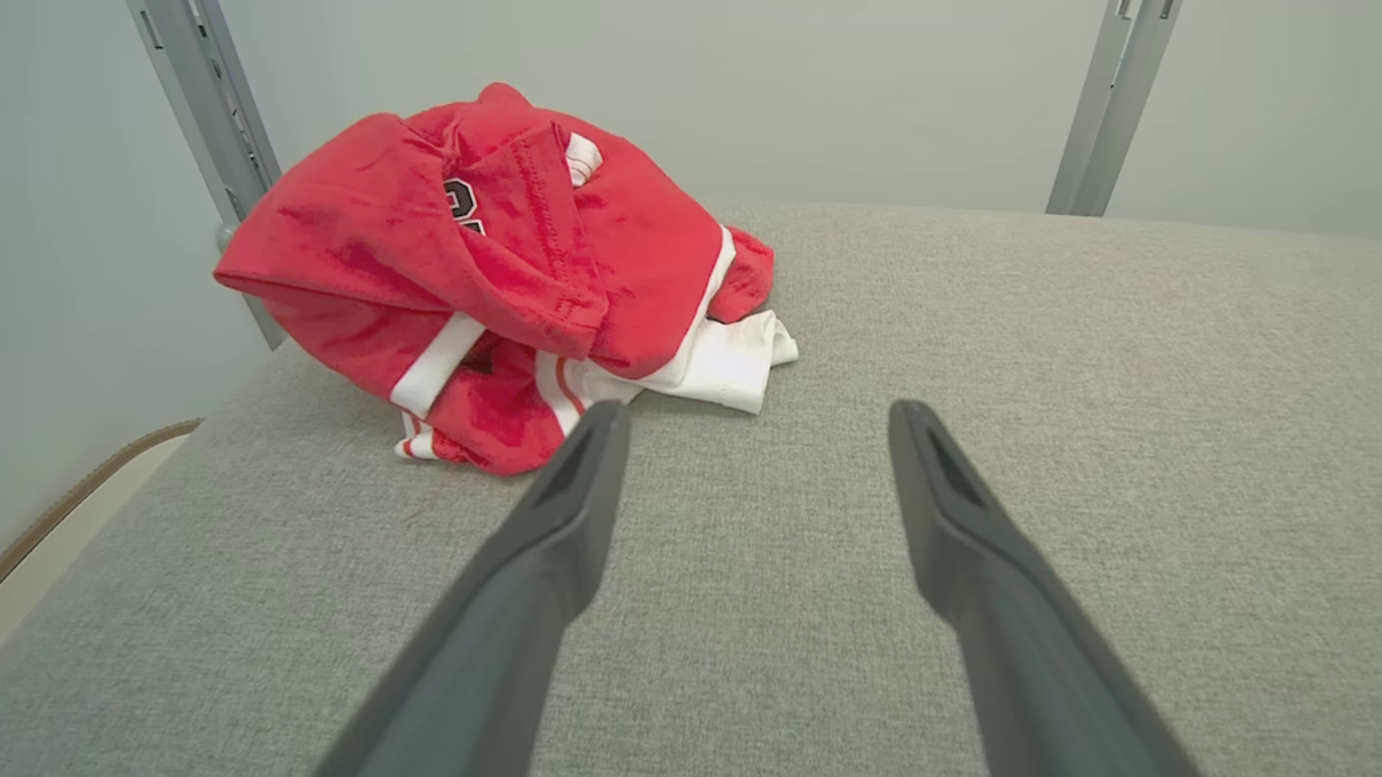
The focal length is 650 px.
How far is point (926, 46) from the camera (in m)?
0.69
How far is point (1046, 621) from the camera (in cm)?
6.7
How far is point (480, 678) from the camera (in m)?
0.07
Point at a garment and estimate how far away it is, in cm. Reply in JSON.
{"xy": [480, 256], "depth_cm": 24.6}
